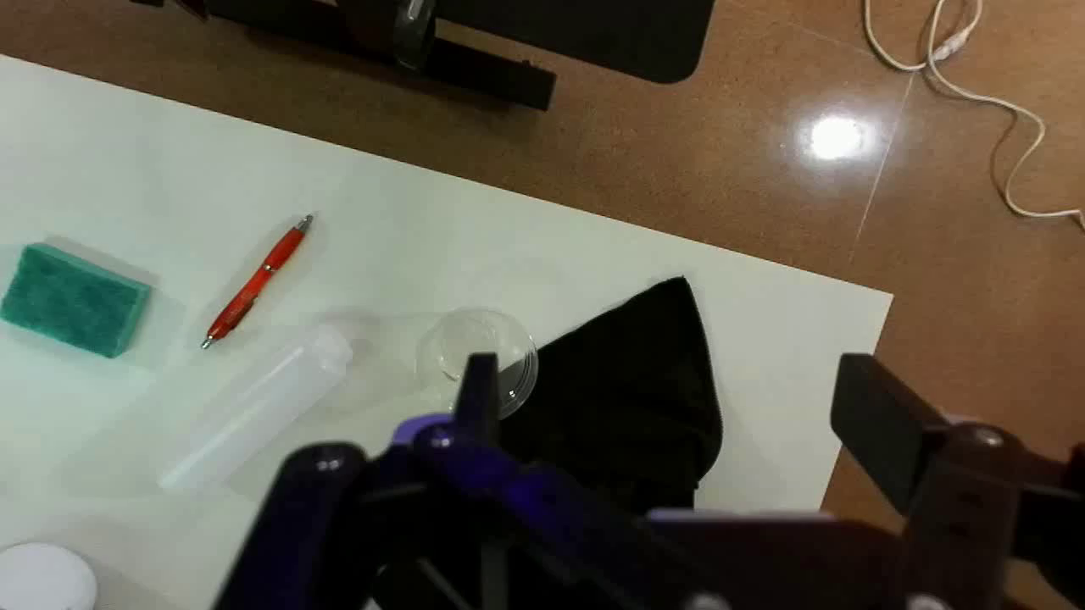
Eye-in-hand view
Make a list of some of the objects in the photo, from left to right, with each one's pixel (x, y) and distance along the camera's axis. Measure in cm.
1. green sponge: [54, 293]; 45.6 cm
2. red pen: [232, 314]; 49.9 cm
3. translucent plastic bottle: [262, 402]; 50.5 cm
4. clear plastic cup: [444, 351]; 55.3 cm
5. black cloth: [625, 402]; 58.0 cm
6. white cable: [955, 41]; 149.8 cm

